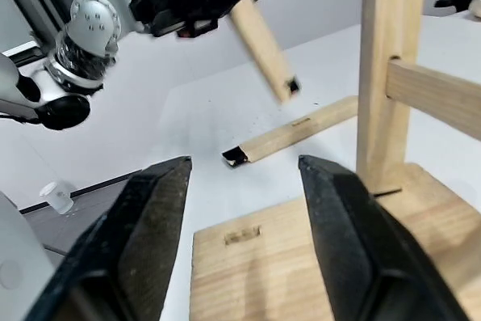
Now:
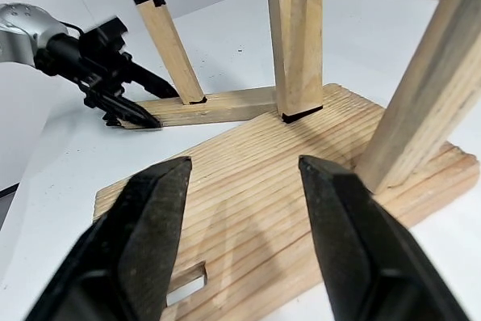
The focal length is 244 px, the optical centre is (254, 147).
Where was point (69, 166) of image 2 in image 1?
hidden
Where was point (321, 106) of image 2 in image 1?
[400, 188]
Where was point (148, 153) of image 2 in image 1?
[234, 199]
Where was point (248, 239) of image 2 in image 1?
[326, 316]
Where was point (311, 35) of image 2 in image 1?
[397, 131]
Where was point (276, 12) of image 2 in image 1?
[365, 112]
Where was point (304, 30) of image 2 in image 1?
[390, 127]
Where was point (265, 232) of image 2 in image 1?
hidden
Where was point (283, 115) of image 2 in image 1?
hidden
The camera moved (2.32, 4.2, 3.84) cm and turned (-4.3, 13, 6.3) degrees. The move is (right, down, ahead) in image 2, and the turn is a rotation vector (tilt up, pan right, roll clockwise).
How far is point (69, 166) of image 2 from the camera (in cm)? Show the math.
In image 1: hidden, so can't triangulate
Depth by eye ~ 27.5 cm
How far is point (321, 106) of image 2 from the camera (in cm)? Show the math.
In image 1: (400, 188)
Lens distortion: small
Without the rotation = (400, 188) rotated by (4.3, -13, -6.3) degrees = (334, 155)
Disparity in y = 155 - 106 = 49 px
Pixels from centre = 155 - 147 = 8 px
Depth = (focal length * move down - pixels from centre * move ahead) / disparity = (244 * 4.2 - 8 * 3.84) / 49 = (1024.8 - 30.72) / 49 = 994.08 / 49 = 20.3 cm
